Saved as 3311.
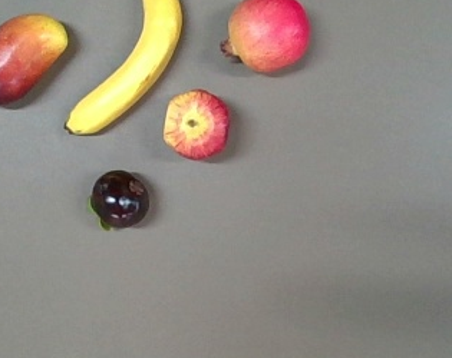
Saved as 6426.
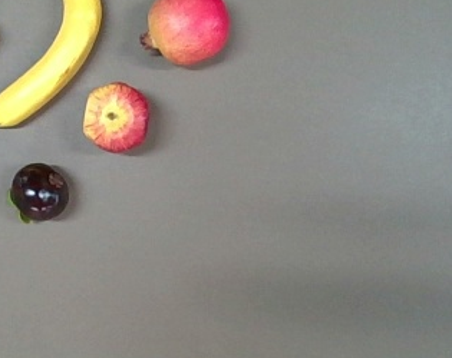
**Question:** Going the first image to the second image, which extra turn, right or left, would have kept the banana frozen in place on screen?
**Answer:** left

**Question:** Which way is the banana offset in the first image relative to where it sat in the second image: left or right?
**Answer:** right

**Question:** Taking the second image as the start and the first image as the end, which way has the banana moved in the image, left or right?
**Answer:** right

